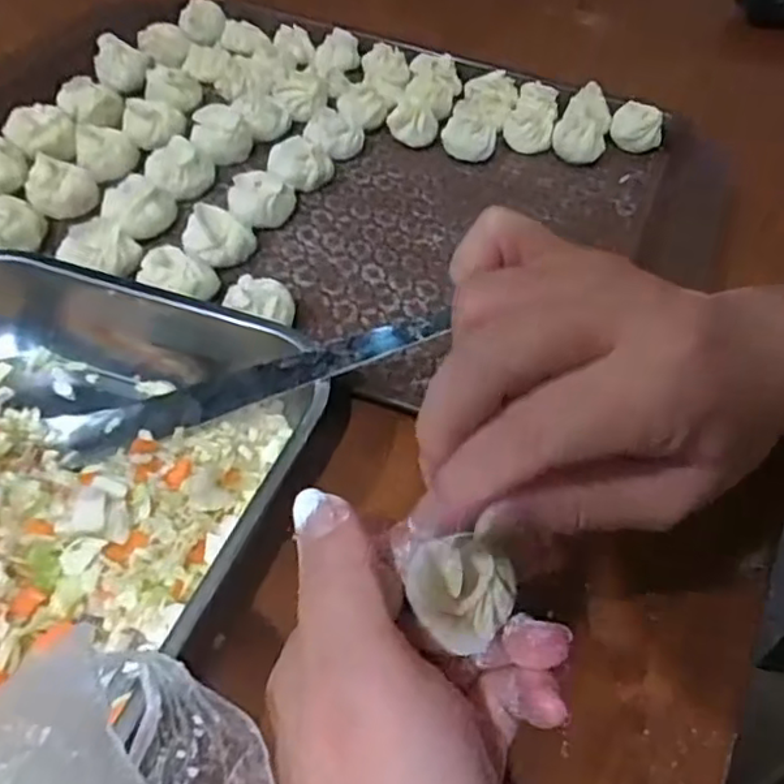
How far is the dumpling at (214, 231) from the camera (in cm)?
36.7
